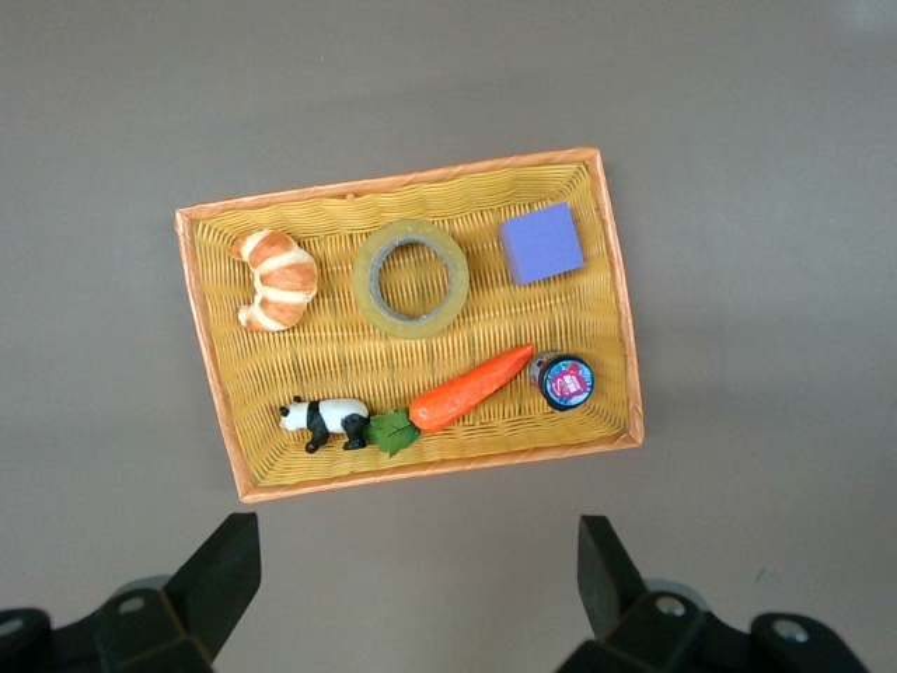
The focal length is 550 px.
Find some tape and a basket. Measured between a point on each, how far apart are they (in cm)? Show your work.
Tape: pixel (402, 232), depth: about 50.2 cm
Basket: pixel (334, 354), depth: about 56.4 cm
Gap in the image plane: about 13.7 cm
Depth gap = 56.4 - 50.2 = 6.2 cm
Total distance = sqrt(gap in the image plane^2 + depth gap^2) = sqrt(13.7^2 + 6.2^2) = 15.0 cm
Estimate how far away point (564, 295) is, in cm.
55.9
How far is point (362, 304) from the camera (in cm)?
51.2
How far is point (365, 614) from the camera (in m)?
0.59
